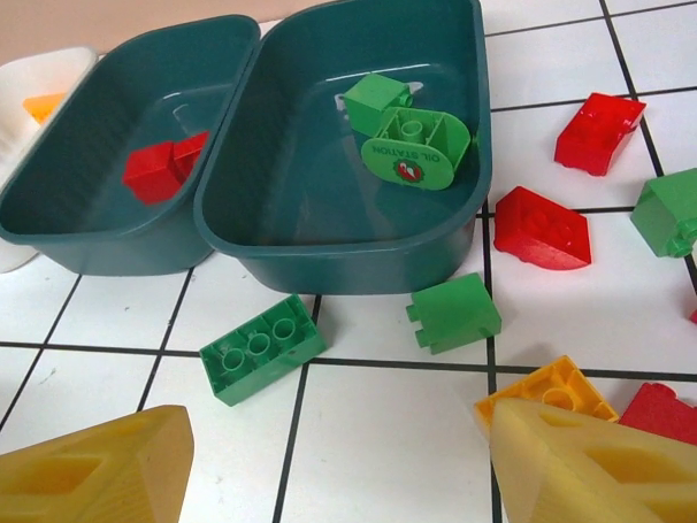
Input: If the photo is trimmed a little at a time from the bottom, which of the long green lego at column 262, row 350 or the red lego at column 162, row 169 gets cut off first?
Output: the long green lego
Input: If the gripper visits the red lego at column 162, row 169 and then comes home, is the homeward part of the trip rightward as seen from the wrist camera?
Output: yes
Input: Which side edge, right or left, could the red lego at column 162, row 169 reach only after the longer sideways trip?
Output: right
